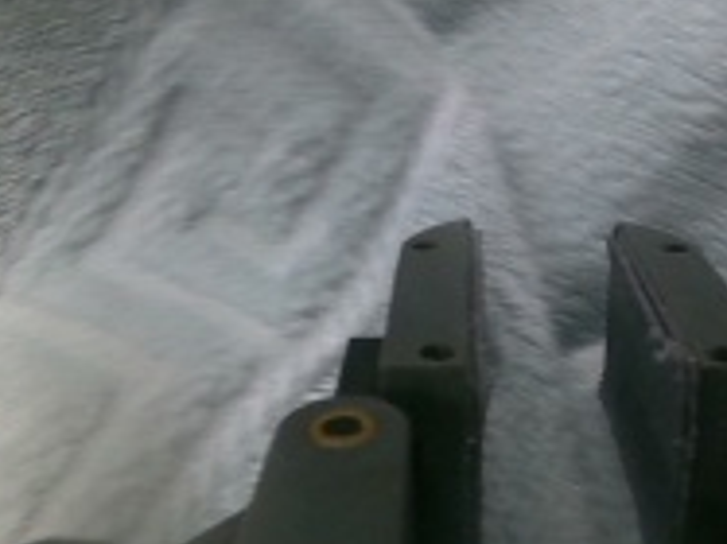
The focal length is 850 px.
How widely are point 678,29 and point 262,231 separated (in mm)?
93

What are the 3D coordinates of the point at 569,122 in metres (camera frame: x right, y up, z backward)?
(0.041, 0.029, -0.161)

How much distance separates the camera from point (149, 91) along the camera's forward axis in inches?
7.54

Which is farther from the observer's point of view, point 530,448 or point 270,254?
point 270,254

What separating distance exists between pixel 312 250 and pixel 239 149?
3.1 cm

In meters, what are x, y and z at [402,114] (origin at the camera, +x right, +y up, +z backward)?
(0.009, 0.033, -0.176)

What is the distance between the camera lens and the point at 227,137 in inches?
7.35

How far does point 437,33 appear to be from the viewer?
0.612ft

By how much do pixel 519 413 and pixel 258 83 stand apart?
10.2 centimetres

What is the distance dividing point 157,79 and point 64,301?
0.052 metres

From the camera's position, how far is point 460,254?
0.347ft

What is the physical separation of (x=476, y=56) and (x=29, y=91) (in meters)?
0.097

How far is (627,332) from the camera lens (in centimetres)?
9.6

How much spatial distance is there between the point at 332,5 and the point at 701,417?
0.137m

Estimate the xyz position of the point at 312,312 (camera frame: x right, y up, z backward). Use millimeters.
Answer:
(-9, -8, -165)

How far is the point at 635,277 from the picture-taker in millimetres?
95

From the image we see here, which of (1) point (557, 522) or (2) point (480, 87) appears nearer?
(1) point (557, 522)

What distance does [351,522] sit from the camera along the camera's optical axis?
0.062 m

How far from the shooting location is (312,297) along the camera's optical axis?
0.167m

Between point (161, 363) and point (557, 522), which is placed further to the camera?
point (161, 363)

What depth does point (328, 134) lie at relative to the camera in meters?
0.180
